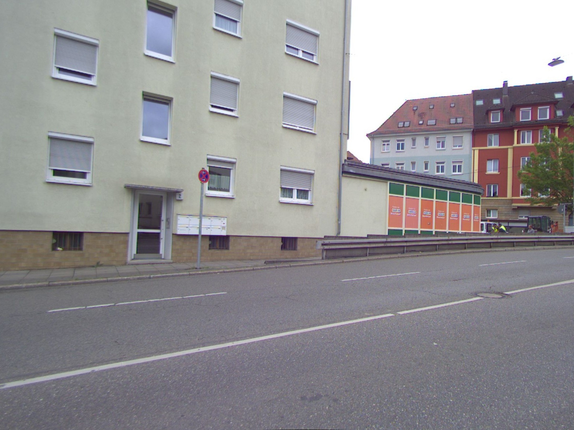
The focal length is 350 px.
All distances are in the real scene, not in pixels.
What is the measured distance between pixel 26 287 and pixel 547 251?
1941 centimetres

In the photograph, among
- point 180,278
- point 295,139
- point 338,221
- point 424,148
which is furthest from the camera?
point 424,148

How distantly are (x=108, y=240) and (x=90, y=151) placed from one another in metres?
2.65

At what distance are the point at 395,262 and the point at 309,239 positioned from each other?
4.12m

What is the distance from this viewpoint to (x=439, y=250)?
50.7ft

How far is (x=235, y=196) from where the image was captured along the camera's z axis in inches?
522

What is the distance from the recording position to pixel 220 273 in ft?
32.9

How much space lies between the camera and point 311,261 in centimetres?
1224

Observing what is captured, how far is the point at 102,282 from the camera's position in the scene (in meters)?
8.69

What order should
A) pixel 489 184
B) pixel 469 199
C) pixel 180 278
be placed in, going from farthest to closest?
pixel 489 184, pixel 469 199, pixel 180 278

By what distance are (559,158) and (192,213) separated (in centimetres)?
3165

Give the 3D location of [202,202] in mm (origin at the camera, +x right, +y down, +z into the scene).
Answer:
(-2954, -411, 12664)

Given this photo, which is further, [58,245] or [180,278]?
[58,245]

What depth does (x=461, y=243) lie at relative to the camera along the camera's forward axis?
671 inches

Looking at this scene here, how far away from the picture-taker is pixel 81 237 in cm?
1090

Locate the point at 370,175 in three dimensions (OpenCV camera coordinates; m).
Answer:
(3.93, -1.78, 16.47)

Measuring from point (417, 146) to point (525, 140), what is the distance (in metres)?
13.3

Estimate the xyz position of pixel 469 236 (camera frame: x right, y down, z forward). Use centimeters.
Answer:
(921, 105, 1730)

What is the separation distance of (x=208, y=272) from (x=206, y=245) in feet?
9.53

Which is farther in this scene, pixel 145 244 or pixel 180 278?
pixel 145 244

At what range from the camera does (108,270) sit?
32.8ft

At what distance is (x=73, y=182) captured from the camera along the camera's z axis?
425 inches

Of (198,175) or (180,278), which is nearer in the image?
(180,278)
